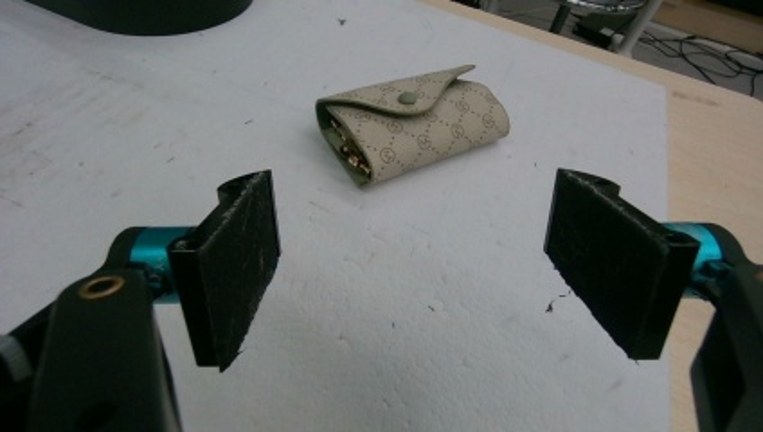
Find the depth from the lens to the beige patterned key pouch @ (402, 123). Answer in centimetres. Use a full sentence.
From the lens, the beige patterned key pouch @ (402, 123) is about 21.4 cm away.
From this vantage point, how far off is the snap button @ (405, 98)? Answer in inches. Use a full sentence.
The distance between the lens and the snap button @ (405, 98) is 8.5 in.
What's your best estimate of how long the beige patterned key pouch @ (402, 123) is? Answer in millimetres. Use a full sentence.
In real life, the beige patterned key pouch @ (402, 123) is about 104 mm long.
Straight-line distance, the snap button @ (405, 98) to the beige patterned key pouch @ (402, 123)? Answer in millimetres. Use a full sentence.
The Euclidean distance from the snap button @ (405, 98) to the beige patterned key pouch @ (402, 123) measures 15 mm.
